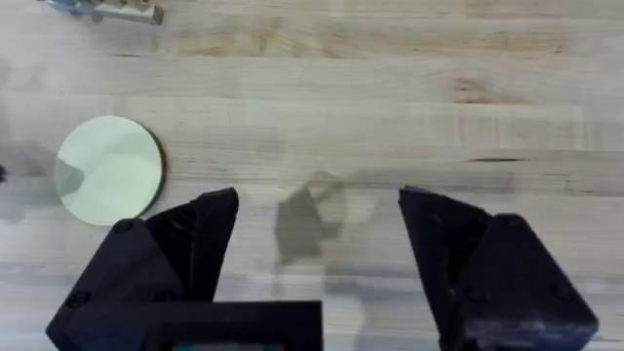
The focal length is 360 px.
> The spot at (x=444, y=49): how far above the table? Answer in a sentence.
It's 0.0 centimetres up.
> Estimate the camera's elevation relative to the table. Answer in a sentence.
The camera is at 36.7 centimetres.
